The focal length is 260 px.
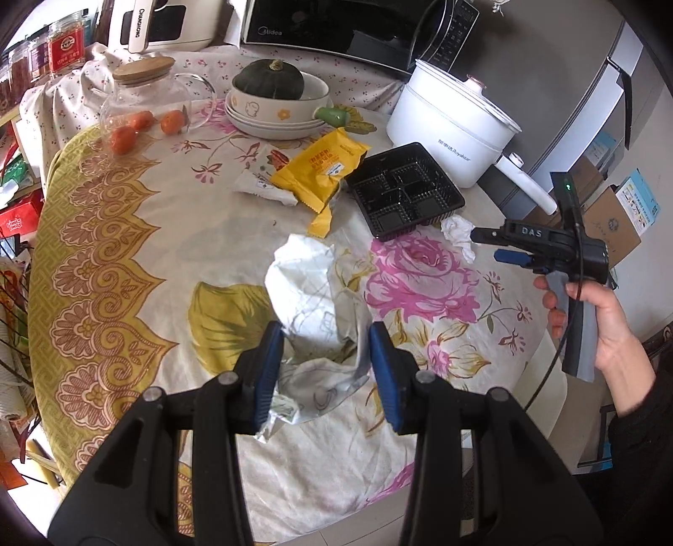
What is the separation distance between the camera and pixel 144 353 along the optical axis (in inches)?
6.25

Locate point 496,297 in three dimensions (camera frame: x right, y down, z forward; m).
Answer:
(0.240, 0.046, 0.303)

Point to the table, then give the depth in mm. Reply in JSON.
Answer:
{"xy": [126, 269], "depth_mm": 187}

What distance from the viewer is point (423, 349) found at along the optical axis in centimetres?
23.6

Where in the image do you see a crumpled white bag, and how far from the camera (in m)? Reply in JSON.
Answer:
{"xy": [320, 303], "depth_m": 0.127}

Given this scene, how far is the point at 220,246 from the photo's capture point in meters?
0.232

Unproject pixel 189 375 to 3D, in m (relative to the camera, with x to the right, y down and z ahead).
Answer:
(-0.103, 0.084, 0.164)

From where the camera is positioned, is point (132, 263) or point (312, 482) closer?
point (312, 482)

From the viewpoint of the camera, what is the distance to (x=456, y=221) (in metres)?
0.302

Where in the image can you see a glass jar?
(143, 101)

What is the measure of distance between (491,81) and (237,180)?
0.708 meters

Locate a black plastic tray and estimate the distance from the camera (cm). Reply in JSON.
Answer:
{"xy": [404, 189], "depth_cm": 28.8}

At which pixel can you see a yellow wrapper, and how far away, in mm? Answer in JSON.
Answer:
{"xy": [324, 168], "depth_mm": 295}

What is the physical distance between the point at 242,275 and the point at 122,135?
27.6 centimetres

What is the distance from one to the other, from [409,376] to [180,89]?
0.515 meters

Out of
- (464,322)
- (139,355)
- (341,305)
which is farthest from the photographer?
(464,322)

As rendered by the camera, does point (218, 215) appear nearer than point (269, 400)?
No

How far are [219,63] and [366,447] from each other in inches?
22.29

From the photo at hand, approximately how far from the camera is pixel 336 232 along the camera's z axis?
28.5 centimetres

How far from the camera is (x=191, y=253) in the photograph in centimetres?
21.8

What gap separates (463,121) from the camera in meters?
0.313

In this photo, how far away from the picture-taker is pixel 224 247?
0.232 meters
